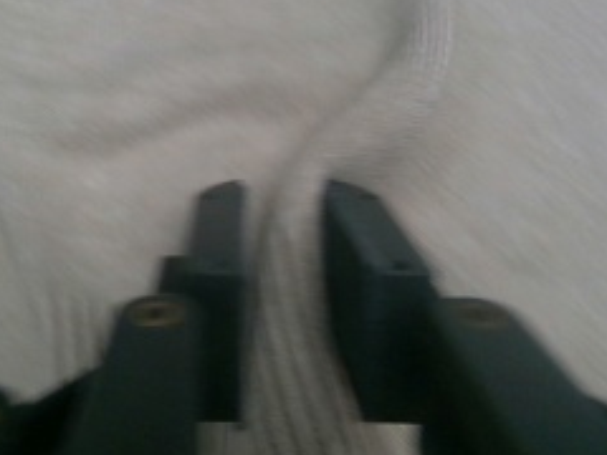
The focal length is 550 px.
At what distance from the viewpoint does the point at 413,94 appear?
13.2 centimetres

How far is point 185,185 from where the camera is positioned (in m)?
0.104

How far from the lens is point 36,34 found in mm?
123

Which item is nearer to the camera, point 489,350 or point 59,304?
point 489,350

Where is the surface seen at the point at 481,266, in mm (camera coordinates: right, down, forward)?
(37, 8, 121)

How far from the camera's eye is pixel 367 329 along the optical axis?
0.257ft

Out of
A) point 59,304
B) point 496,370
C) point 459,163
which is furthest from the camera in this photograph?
point 459,163

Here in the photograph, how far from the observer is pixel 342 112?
4.48 inches

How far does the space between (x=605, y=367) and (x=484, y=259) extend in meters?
0.030

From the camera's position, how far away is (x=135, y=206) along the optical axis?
10.0cm

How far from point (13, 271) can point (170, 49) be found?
6.7 cm

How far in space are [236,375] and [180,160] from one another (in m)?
0.047

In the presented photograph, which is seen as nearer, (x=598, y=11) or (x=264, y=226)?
(x=264, y=226)

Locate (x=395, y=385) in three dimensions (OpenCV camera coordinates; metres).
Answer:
(0.013, 0.022, 0.080)

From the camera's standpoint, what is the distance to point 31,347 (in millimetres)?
88

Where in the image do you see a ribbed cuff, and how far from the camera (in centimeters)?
(405, 61), 13.5 centimeters

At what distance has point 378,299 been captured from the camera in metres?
0.078
